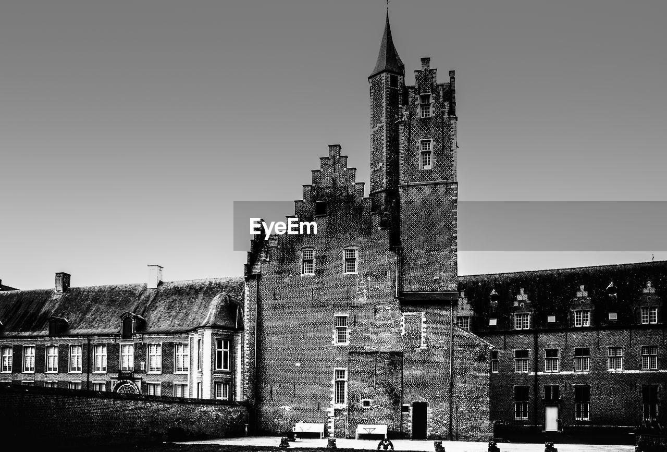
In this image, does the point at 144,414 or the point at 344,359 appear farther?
the point at 344,359

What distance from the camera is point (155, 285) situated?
2432 inches

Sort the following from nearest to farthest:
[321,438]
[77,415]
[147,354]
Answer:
[77,415] < [321,438] < [147,354]

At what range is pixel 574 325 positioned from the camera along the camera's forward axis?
62.2 m

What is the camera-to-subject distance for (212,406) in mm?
47000

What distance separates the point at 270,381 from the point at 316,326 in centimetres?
433

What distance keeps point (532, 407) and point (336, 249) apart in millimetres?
21747

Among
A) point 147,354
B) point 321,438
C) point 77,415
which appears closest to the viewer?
point 77,415

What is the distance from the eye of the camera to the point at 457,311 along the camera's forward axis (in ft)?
220

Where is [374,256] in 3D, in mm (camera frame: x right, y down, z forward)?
(2456, 1823, 50469)

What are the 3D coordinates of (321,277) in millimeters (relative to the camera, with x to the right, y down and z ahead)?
(-706, 3108, 51281)

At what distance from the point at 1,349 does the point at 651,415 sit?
152 feet

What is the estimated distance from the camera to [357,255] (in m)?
50.8

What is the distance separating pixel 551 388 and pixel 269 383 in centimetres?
2271

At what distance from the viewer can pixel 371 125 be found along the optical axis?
2130 inches

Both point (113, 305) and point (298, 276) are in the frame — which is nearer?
point (298, 276)

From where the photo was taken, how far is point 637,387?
5912 cm

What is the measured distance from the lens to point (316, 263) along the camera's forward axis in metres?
51.6

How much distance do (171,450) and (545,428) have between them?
1352 inches

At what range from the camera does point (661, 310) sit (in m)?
59.5

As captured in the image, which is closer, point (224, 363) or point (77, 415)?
point (77, 415)

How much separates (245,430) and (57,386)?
648 inches

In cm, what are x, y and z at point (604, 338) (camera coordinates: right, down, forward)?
(1941, 802, 6091)
